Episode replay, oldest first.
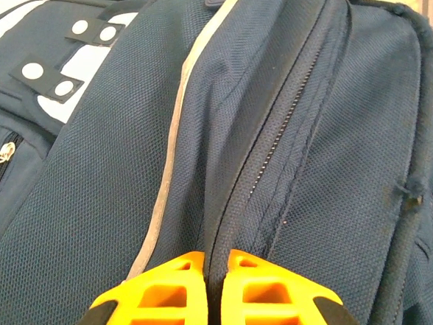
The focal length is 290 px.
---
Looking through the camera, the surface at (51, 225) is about 0.13m away.
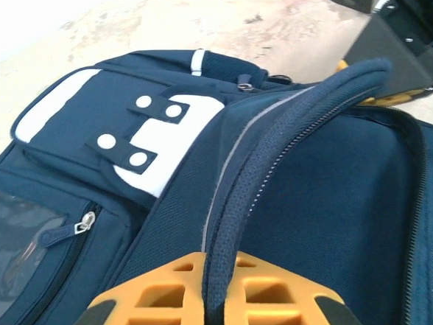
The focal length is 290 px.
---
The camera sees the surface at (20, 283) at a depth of 0.19m.
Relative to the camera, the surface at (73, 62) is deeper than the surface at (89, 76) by 0.17m.
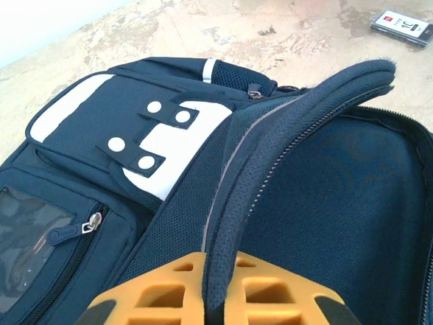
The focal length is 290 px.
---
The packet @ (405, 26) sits 0.47m from the camera.
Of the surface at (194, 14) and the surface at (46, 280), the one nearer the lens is the surface at (46, 280).
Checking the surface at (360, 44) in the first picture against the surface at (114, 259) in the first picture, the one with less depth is the surface at (114, 259) in the first picture.
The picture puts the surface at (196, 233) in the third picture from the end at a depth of 0.11m.
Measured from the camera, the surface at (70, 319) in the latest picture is 0.18m away.
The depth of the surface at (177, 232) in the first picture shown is 0.11m.
